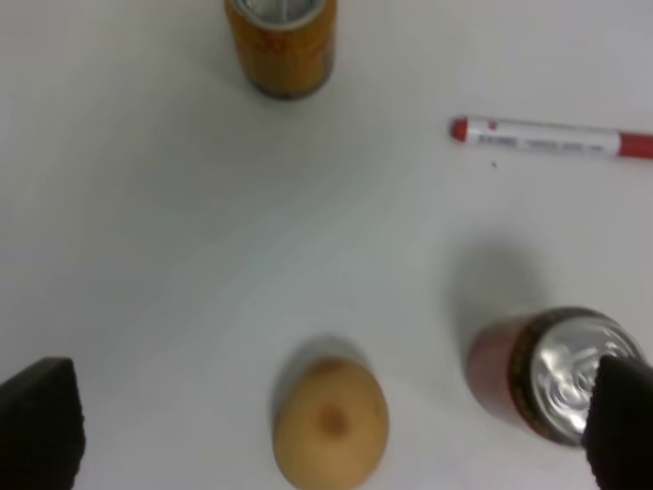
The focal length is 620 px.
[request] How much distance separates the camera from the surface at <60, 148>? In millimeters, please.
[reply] 411
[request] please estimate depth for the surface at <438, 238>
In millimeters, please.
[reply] 410
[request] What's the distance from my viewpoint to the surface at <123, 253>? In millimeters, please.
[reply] 402
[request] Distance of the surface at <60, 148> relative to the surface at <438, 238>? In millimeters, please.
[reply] 255
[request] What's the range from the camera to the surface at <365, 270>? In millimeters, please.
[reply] 405
